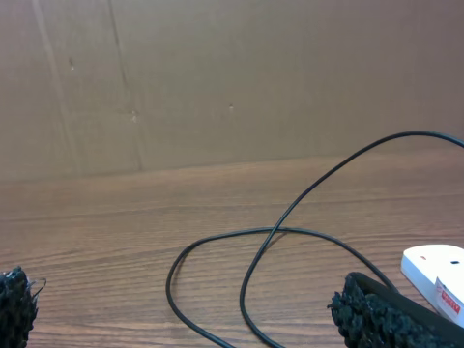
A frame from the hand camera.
Q1. The white adapter @ (457,280) sits on which side of the fingers, left or right?
A1. Right, judging by the image.

Q2. how much further forward from the fingertips to the white adapter @ (457,280)
Answer in metres.
A2. That'd be 0.119 m.

